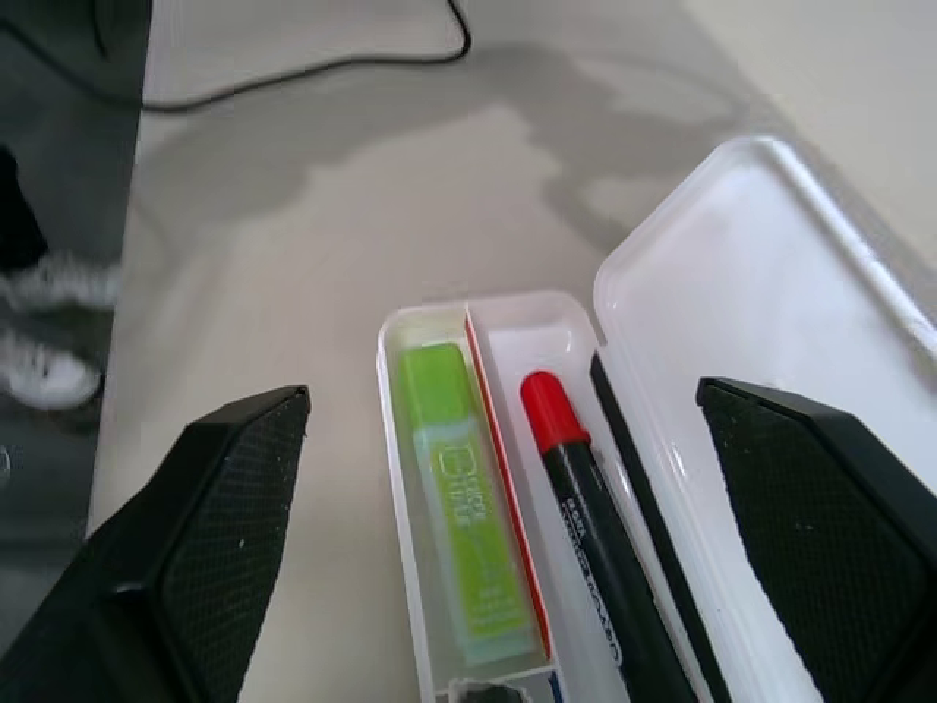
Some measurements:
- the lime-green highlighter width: 1.0 inches
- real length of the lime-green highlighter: 4.3 inches
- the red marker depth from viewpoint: 6.7 inches
